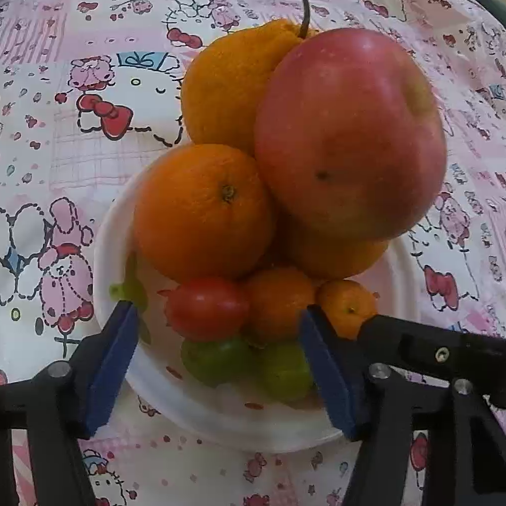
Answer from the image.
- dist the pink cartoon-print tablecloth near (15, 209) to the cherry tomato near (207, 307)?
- 5.7 in
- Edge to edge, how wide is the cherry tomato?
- 1.4 in
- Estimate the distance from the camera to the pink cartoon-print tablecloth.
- 6.7 in
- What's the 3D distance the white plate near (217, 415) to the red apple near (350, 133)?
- 5.1 in
